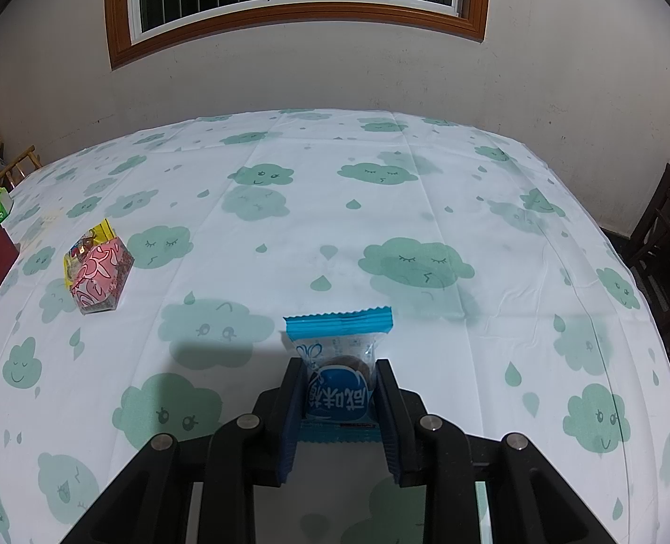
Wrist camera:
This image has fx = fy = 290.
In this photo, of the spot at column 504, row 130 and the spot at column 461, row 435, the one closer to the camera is the spot at column 461, row 435.
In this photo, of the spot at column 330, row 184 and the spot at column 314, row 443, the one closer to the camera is the spot at column 314, row 443.
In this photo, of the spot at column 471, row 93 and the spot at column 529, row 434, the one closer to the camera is the spot at column 529, row 434.
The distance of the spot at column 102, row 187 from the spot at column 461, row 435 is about four hundred thirty-two millimetres.
